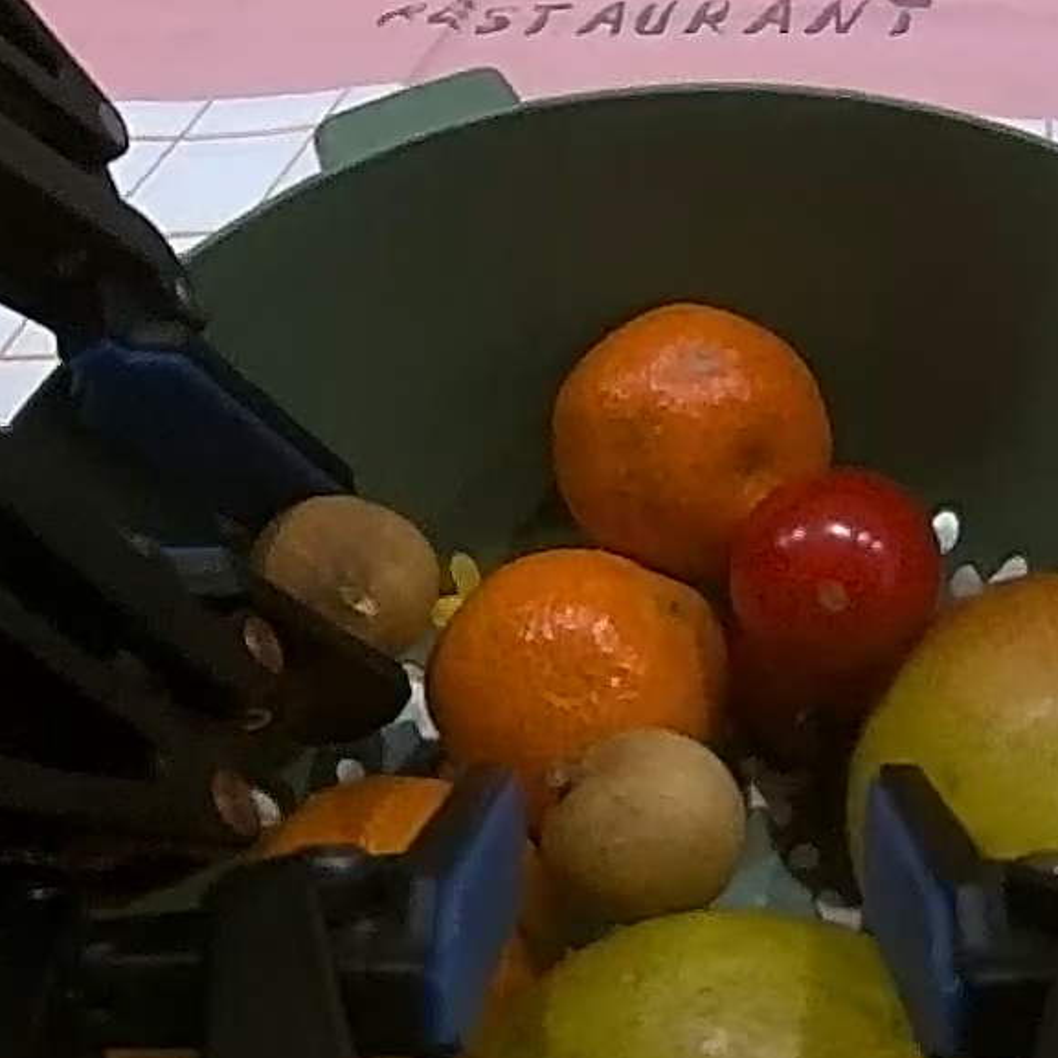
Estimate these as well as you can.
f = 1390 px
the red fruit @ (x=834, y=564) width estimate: 29 mm
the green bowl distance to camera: 210 mm
